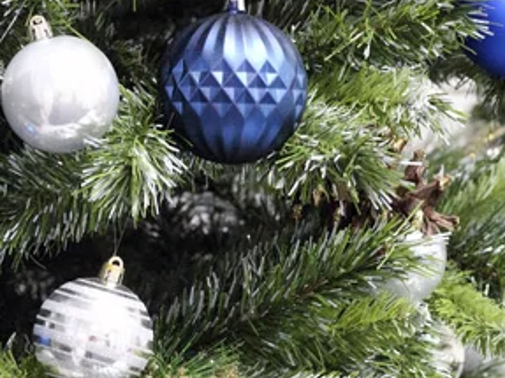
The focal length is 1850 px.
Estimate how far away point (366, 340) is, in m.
1.013
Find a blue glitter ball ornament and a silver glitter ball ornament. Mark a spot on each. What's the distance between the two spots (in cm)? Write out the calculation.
Blue glitter ball ornament: pixel (233, 87), depth ≈ 95.1 cm
Silver glitter ball ornament: pixel (94, 331), depth ≈ 96.5 cm
Gap across the image ≈ 14.6 cm
Depth gap = 96.5 − 95.1 = 1.4 cm
Straight-line distance = √(gap across the image² + depth gap²) = √(14.6² + 1.4²) = 14.7 cm
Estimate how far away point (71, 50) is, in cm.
94.0
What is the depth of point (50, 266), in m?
1.204
